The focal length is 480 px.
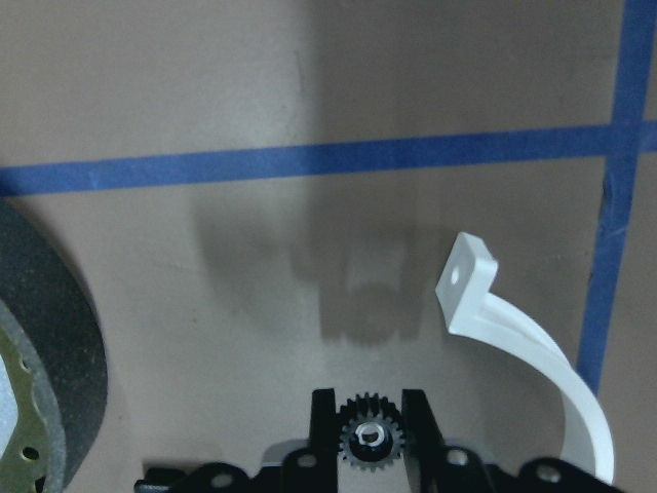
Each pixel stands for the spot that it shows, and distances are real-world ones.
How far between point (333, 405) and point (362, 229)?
0.058 m

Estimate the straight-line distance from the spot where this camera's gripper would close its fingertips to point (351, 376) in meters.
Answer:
0.025

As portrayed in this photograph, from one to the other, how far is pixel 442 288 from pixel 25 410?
15.4 centimetres

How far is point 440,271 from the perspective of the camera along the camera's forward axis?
0.548 ft

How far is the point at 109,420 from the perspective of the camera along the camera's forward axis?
0.192 metres

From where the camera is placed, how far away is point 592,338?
178 mm

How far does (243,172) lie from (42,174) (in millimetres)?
66

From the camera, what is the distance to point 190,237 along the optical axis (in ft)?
0.534

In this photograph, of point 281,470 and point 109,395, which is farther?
point 109,395

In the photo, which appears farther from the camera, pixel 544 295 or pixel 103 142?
pixel 544 295

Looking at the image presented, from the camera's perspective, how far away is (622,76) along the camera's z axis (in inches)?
5.65

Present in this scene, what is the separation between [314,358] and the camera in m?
0.181

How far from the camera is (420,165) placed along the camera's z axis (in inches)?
6.05

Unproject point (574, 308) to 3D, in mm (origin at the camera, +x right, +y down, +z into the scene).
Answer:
(88, 22, 173)

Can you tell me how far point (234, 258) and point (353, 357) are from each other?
5.9 centimetres

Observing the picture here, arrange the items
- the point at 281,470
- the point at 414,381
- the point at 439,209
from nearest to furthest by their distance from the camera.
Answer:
the point at 281,470 → the point at 439,209 → the point at 414,381

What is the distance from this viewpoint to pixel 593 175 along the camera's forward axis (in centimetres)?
15.5

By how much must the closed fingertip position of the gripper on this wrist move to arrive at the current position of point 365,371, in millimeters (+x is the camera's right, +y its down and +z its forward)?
(1, -10, 23)

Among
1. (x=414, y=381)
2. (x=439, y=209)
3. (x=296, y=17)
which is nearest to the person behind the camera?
(x=296, y=17)

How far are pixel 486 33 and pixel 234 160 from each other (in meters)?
0.085

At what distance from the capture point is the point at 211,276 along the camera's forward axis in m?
0.168

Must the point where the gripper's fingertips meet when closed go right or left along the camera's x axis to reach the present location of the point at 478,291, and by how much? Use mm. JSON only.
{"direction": "right", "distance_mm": 31}

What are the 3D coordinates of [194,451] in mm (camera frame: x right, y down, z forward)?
(-57, 85, 198)

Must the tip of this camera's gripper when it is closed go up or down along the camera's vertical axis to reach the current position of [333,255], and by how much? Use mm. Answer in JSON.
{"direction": "up", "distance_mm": 55}

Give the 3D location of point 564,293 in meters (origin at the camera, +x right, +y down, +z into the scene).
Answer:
(0.083, 0.016, 0.171)
